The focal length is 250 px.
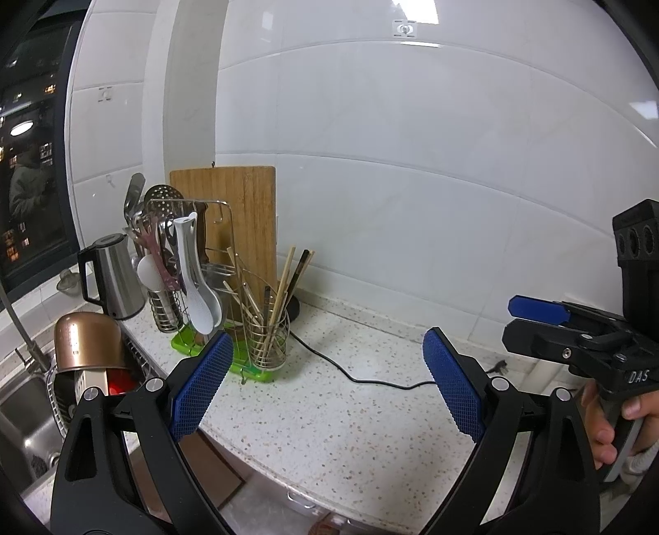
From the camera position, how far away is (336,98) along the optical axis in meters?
0.486

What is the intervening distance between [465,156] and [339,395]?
55.1 cm

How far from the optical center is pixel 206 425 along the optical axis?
0.375 meters

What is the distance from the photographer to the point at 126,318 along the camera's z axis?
0.588 m

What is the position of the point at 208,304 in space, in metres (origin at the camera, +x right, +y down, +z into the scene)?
(-0.186, 0.058, 0.371)

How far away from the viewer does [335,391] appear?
48.8 cm

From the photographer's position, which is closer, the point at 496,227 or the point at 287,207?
the point at 496,227

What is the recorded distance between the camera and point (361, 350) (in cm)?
60.2

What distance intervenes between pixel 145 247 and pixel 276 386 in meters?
0.379

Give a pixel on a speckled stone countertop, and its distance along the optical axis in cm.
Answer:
(350, 412), 44.3 cm

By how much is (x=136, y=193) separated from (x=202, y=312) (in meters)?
0.255

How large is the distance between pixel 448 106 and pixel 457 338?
21.54 inches

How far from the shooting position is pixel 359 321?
689 millimetres

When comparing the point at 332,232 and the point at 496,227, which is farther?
the point at 332,232

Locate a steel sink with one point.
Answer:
(25, 416)

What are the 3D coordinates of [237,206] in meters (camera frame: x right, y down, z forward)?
(-0.154, -0.107, 0.420)

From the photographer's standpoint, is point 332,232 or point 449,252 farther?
point 332,232

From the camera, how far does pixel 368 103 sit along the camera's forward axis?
0.460m

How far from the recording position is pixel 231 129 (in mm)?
654
